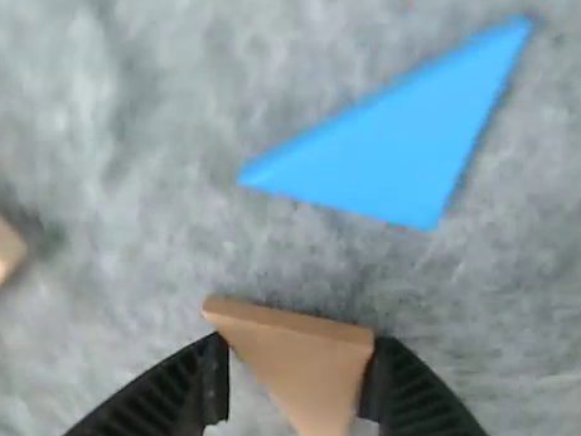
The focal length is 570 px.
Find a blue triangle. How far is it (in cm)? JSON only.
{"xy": [387, 161], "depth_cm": 9.2}
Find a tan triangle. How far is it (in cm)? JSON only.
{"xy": [309, 359], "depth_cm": 11.2}
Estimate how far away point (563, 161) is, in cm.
9.9
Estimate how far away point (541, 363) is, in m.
0.120
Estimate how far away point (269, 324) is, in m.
0.110
